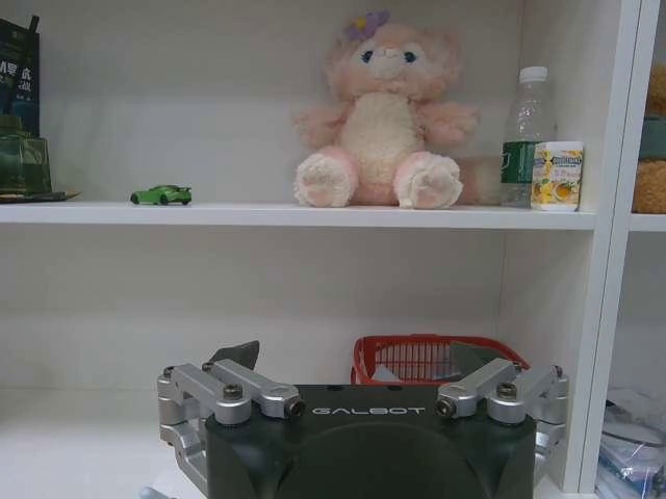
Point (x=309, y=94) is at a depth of 647 mm.
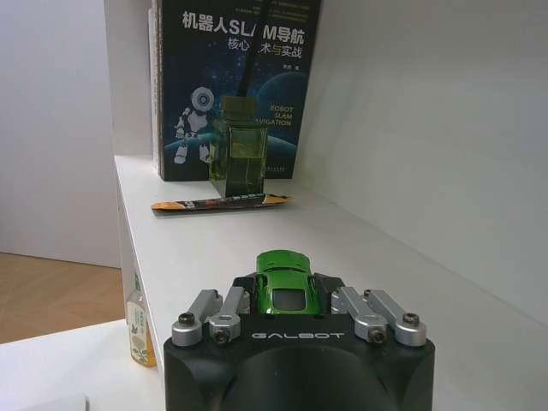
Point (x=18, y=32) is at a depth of 1632 mm.
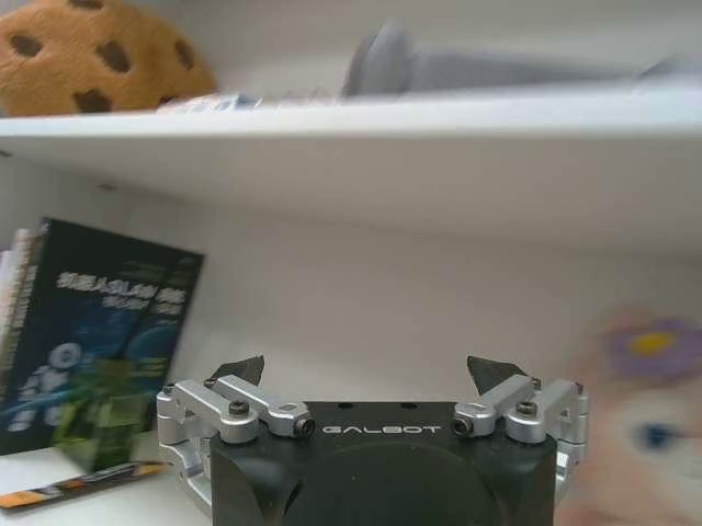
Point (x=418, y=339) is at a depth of 431 mm.
